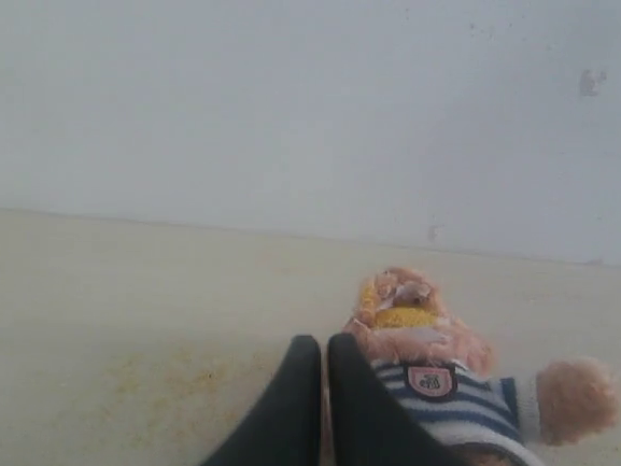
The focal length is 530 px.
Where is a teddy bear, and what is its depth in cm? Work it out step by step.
Pixel: (442, 372)
Edges: (348, 322), (580, 438)
Span in the image = √((580 - 348)² + (438 - 322)²) = 259 px
Actual span ≈ 16.4 cm
Depth = focal length · actual span / span in the image = 530 · 16.4 / 259 = 33.6 cm
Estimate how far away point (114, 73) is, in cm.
62.2
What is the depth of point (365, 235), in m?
0.709
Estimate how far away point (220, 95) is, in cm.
63.1
